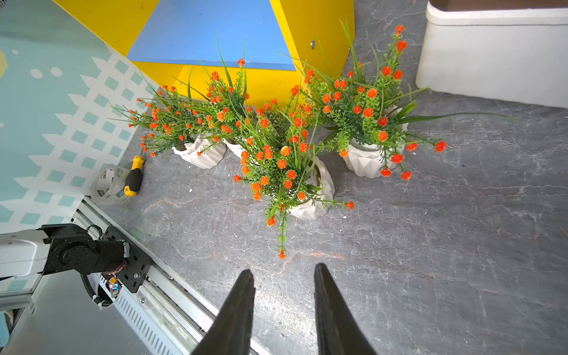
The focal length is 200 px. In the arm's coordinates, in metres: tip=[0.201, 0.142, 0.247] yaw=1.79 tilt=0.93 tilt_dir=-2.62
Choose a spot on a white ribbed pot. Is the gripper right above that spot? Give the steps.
White ribbed pot: at (364, 159)
Where the gripper would land: (338, 271)
Gap right in the image: about 0.055 m
Gap up in the image: about 0.131 m
Image right, in the arm's axes = (cos(yaw), sin(yaw)) = (cos(1.79), sin(1.79)) = (-0.217, 0.976)
Image up, in the arm's axes = (-sin(yaw), cos(yaw)) = (-0.976, -0.217)
Move = gap right * image right + gap up * image up = 0.055 * (-0.217, 0.976) + 0.131 * (-0.976, -0.217) = (-0.140, 0.025) m
Target = tip + move = (0.201, 0.142) + (-0.140, 0.025) = (0.061, 0.167) m
Length of the move = sqrt((-0.140)^2 + 0.025^2) = 0.142 m
Lined up (within 0.02 m)? 0.142 >= 0.02, so no
